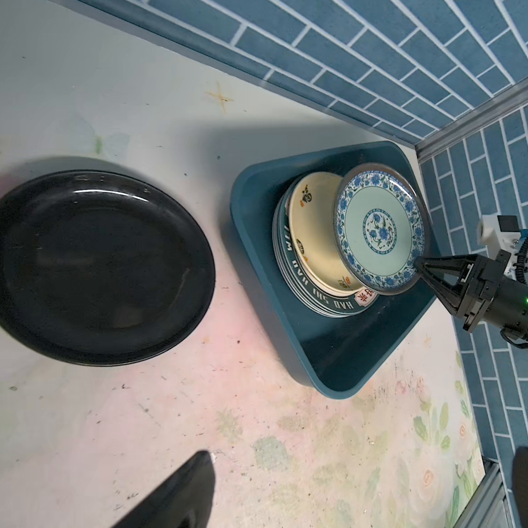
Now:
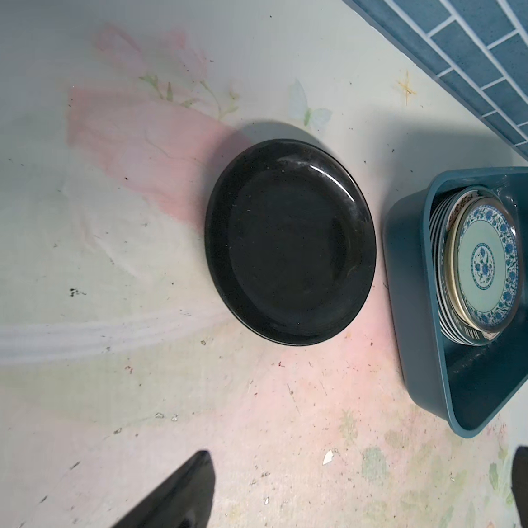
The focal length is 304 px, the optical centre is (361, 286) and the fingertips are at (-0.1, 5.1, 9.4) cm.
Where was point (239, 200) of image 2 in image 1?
[16, 241]
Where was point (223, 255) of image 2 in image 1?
[8, 298]
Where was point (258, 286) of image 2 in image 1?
[69, 318]
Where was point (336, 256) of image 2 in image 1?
[168, 270]
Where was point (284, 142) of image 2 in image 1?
[62, 174]
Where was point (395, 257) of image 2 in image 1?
[240, 256]
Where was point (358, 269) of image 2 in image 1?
[194, 275]
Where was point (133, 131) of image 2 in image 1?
out of view
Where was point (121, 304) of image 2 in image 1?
out of view
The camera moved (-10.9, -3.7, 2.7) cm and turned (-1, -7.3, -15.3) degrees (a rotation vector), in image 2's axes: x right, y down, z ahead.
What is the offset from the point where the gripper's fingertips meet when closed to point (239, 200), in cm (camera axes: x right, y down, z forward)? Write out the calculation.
Same point in image 1: (16, 241)
Lens distortion: small
Corrected for the turn = (16, 241) rotated by (1, 7.3, 15.3) degrees = (113, 166)
Parallax in x = 113 - 239 = -126 px
Pixels from centre = 113 - 361 = -248 px
Depth = (focal length · move right - pixels from centre · move ahead) / parallax = (304 · (-10.9) - (-248) · 2.7) / (-126) = (-3313.6 - (-669.6)) / (-126) = -2644 / (-126) = 21.0 cm
Right of the camera ≈ -8.5 cm
Down from the camera ≈ -5.5 cm
From the fingertips = (right, down, depth) - fingertips = (-8.5, -5.5, 21.0) - (-0.1, 5.1, 9.4) = (-8.4, -10.6, 11.6) cm
Between the fingers? no
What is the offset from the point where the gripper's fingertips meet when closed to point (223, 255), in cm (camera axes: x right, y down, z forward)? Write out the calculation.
Same point in image 1: (8, 298)
Lens distortion: small
Corrected for the turn = (8, 298) rotated by (1, 7.3, 15.3) degrees = (95, 214)
Parallax in x = 95 - 223 = -128 px
Pixels from centre = 95 - 361 = -266 px
Depth = (focal length · move right - pixels from centre · move ahead) / parallax = (304 · (-10.9) - (-266) · 2.7) / (-128) = (-3313.6 - (-718.2)) / (-128) = -2595.4 / (-128) = 20.3 cm
Right of the camera ≈ -9.2 cm
Down from the camera ≈ -1.9 cm
From the fingertips = (right, down, depth) - fingertips = (-9.2, -1.9, 20.3) - (-0.1, 5.1, 9.4) = (-9.1, -7.0, 10.9) cm
Between the fingers? no
